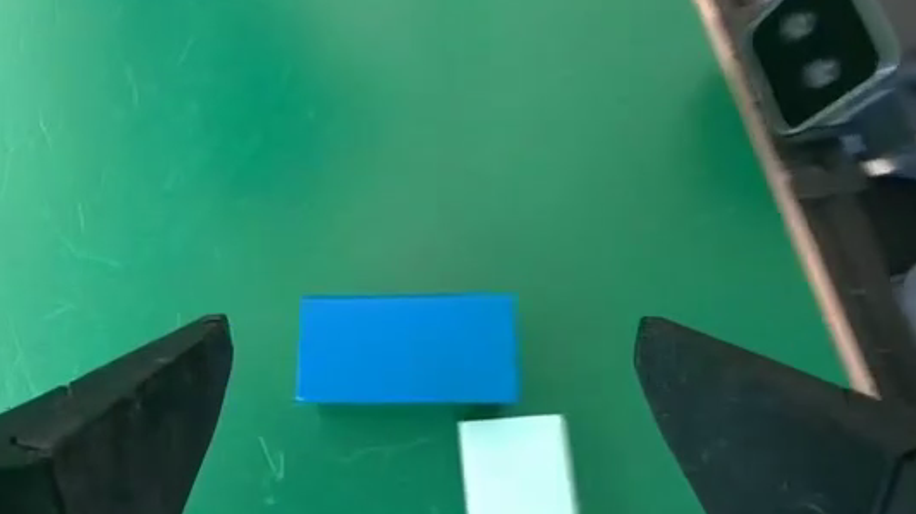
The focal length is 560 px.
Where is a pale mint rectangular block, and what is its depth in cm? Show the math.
Position in the image: (521, 478)
Opposite edges: (465, 489), (572, 478)
Size in the image = sqrt((572 - 465)^2 + (489 - 478)^2) = 108 px
Actual size: about 2.9 cm
Depth = focal length * actual size / size in the image = 560 * 2.9 / 108 = 15.0 cm
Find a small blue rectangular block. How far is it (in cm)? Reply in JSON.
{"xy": [408, 349], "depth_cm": 14.4}
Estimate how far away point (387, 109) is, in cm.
19.9
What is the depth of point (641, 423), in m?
0.167
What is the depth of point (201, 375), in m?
0.093
